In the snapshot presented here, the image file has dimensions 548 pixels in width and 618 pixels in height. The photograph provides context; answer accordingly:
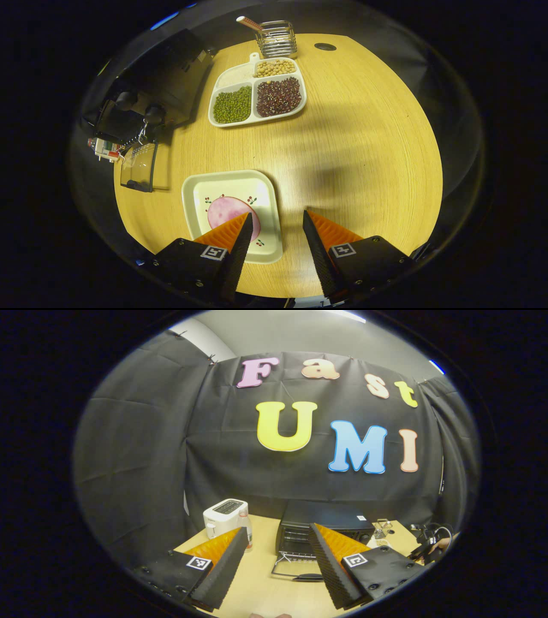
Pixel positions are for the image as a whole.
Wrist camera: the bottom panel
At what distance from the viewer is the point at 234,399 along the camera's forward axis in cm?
80.8

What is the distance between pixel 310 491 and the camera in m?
0.741

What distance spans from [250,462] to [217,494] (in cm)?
36.6

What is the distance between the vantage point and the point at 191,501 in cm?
85.8

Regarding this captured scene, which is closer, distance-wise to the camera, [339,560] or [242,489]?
[339,560]

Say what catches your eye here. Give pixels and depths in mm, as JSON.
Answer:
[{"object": "white toaster", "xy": [223, 516], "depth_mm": 486}, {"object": "small bottle", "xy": [246, 523], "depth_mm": 460}, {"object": "electric oven", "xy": [325, 521], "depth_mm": 426}]

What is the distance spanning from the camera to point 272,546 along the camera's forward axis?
53.0cm

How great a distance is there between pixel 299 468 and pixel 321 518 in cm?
36.2

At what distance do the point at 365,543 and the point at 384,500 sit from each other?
18.56 inches

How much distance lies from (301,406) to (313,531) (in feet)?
2.534

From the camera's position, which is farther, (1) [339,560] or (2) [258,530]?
(2) [258,530]

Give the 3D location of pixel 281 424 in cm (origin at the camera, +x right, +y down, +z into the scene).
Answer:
(4.5, -28.1, 76.9)

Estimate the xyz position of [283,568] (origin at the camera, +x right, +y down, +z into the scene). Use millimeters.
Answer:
(34, 441, 387)

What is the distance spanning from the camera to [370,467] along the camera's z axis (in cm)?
65.0

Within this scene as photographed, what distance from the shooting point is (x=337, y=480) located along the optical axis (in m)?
0.703

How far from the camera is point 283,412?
761mm

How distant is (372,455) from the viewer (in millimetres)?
642
